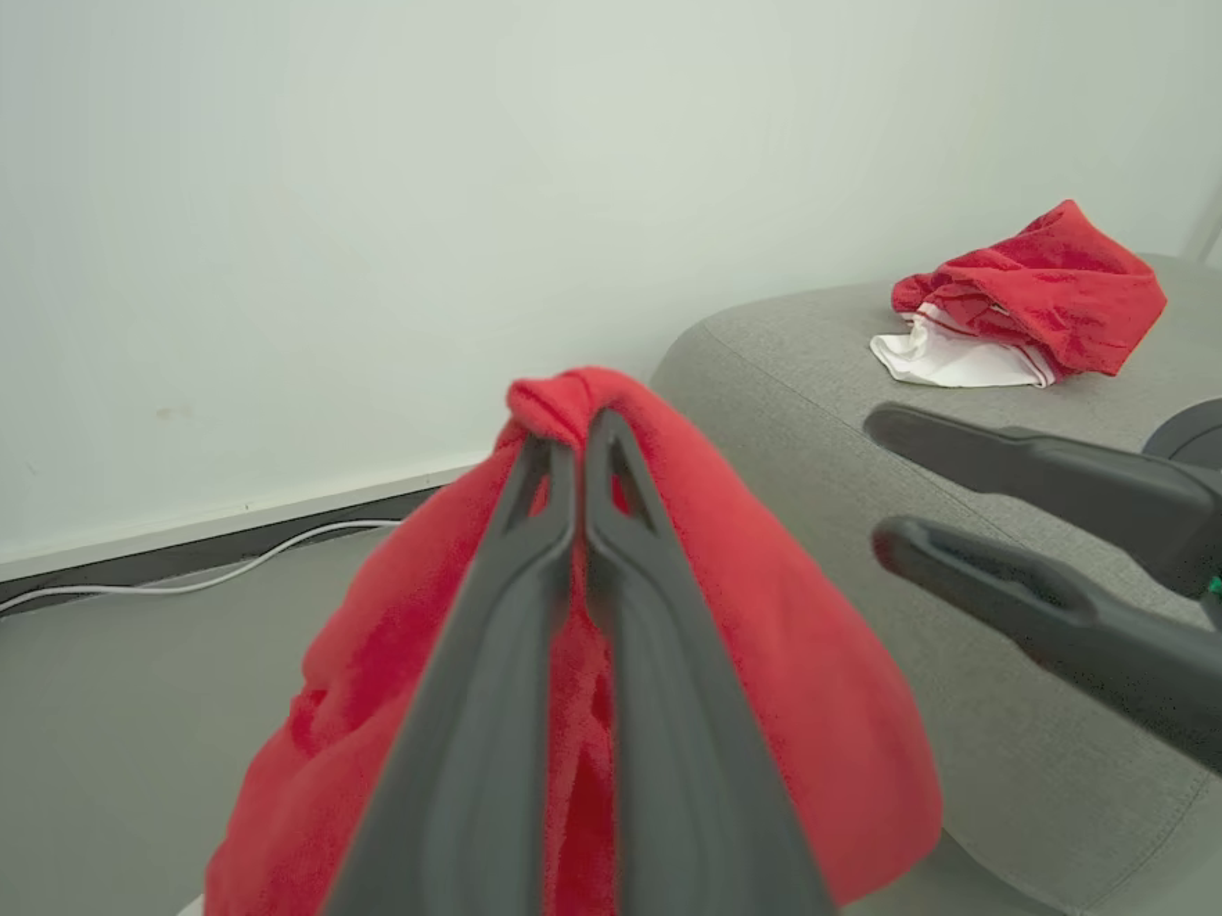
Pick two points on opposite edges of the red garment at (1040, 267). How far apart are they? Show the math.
Real size ~ 11.7 cm
Edges: (1011, 342), (1066, 202)
Size in the image = sqrt((1066 - 1011)**2 + (342 - 202)**2) = 150 px
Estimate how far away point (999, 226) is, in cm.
102.8
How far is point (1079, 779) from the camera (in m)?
0.358
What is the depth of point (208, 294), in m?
0.541
